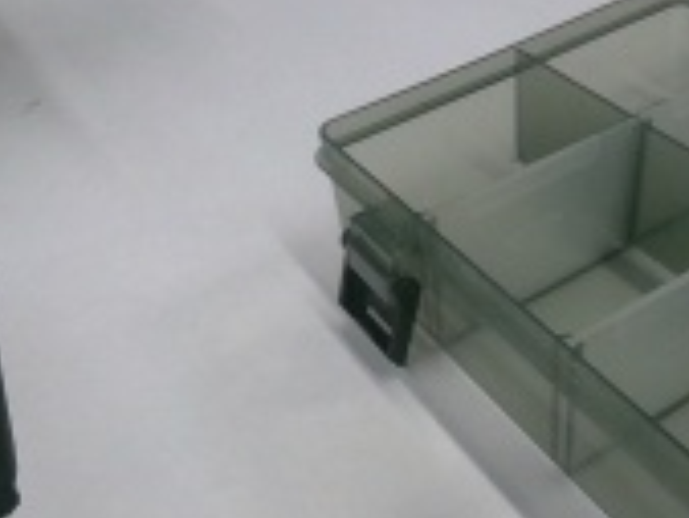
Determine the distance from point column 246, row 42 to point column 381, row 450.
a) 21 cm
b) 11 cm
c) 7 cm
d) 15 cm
a)
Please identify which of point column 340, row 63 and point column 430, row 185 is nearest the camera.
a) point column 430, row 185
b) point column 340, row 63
a)
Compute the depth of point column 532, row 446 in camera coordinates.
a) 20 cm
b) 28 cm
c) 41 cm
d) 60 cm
a)
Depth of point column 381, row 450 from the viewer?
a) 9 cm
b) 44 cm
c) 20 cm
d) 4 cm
c)
